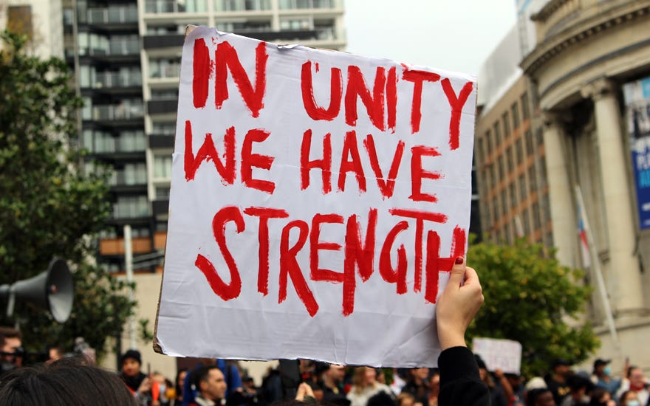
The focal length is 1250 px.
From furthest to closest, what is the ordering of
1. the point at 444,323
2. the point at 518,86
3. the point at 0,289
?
the point at 518,86
the point at 0,289
the point at 444,323

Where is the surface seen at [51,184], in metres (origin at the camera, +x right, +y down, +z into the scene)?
(-4.69, -0.32, 21.42)

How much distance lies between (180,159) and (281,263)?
483mm

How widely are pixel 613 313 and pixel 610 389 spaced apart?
3901 cm

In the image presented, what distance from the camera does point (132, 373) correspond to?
977 centimetres

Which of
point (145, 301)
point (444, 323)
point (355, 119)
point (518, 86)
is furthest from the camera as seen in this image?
point (518, 86)

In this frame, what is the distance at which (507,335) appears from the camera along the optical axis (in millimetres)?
46188

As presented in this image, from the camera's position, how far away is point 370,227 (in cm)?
426

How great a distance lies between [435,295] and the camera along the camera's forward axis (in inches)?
165

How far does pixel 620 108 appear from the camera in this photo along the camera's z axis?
188ft

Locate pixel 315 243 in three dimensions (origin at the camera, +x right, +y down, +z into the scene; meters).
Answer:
(-0.03, 0.13, 4.19)

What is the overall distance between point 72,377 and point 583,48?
184 feet

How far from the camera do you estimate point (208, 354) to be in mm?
3965

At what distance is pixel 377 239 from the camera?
14.0ft

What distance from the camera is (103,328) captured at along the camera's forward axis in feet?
73.5

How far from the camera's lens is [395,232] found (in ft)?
14.1

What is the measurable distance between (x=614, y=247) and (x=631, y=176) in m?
3.66

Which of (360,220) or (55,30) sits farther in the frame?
(55,30)

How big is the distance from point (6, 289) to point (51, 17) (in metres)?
51.3

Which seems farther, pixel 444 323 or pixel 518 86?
pixel 518 86

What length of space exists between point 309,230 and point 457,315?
2.18 feet

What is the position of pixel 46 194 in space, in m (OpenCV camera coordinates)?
(-4.71, -0.14, 21.12)

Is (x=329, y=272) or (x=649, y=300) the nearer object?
(x=329, y=272)
